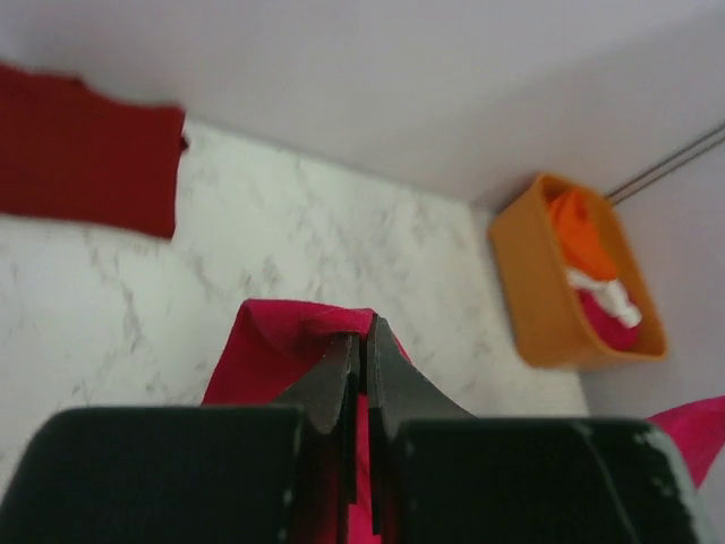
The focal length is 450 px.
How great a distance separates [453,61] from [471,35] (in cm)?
4.5

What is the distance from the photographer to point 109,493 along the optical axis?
0.031 metres

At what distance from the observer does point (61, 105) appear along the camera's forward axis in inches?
23.92

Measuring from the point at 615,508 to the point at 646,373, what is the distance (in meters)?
1.013

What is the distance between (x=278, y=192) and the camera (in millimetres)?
780

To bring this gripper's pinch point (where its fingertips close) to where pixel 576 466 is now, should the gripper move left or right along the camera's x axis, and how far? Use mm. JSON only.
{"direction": "right", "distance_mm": 17}

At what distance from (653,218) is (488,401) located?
521 mm

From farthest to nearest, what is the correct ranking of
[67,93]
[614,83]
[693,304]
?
1. [693,304]
2. [614,83]
3. [67,93]

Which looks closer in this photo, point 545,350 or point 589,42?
point 589,42

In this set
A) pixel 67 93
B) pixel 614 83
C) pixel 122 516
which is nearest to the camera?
pixel 122 516

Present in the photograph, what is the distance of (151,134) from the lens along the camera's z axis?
2.175 feet

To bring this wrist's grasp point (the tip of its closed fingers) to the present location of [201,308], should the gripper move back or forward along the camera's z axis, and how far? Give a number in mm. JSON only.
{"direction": "forward", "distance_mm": 459}

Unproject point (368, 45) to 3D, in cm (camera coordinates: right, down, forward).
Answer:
(0.0, -32.2, 62.3)

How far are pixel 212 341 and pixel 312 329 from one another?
50.0cm

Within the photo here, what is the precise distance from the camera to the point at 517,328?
2.790 feet

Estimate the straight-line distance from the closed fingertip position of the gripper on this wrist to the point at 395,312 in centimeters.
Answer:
64.4

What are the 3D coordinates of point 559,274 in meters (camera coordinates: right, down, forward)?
(0.332, 0.002, 0.772)

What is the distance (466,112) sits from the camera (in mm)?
747

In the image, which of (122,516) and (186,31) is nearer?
(122,516)

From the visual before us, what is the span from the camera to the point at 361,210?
2.848ft

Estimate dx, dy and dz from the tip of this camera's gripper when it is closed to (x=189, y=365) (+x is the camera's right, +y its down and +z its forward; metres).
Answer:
(-0.227, 0.099, 0.416)

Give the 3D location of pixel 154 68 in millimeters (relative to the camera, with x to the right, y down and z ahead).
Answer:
(-302, -289, 619)

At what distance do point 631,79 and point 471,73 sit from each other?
27.5 cm

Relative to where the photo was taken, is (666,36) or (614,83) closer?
(666,36)

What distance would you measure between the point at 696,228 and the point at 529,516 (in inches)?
40.35

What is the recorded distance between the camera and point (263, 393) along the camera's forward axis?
0.156 m

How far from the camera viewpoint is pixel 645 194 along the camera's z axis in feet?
3.061
